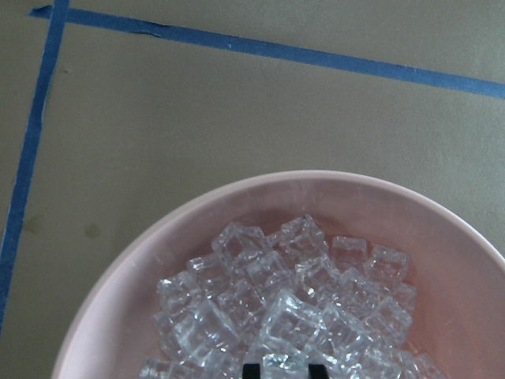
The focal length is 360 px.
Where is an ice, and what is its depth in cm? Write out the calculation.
Position in the image: (387, 268)
Opposite edges: (371, 256), (406, 276)
Size in pixels = √((406 - 371)² + (276 - 256)²) = 40 px
True size ≈ 2.2 cm
Depth = focal length · true size / size in pixels = 360 · 2.2 / 40 = 19.8 cm
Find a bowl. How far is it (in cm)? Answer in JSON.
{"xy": [456, 272], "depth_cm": 17.0}
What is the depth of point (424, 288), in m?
0.196
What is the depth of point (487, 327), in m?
0.169
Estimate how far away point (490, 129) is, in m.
0.252
